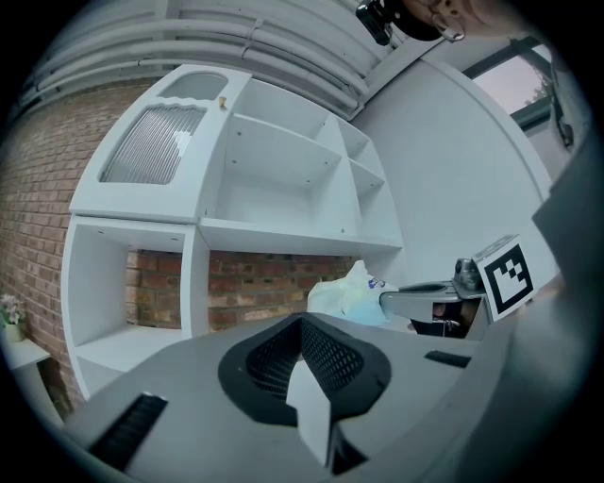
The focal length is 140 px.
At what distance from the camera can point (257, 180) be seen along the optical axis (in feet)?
1.760

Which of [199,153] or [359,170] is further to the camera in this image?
[359,170]

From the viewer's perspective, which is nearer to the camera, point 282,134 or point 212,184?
point 212,184

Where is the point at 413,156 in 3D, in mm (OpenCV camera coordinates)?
(747, -578, 725)

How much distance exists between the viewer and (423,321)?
0.410 ft

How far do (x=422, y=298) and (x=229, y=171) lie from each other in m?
0.646

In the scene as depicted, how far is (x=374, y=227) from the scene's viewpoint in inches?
25.27

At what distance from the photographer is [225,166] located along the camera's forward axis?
1.499 ft

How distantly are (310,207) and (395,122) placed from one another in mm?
1057

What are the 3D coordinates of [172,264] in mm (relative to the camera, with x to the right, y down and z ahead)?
(-439, 77, 378)

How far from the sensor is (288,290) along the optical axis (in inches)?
22.82

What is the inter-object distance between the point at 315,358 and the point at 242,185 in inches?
22.38

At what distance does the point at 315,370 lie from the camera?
0.078m

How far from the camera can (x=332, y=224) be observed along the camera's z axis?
49.8 cm

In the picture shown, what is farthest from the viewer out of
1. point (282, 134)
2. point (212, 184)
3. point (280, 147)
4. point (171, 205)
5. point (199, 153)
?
point (280, 147)

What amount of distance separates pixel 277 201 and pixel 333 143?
33.6 cm

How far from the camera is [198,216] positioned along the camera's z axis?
0.680ft

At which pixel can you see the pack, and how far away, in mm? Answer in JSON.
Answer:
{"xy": [344, 296], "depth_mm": 190}
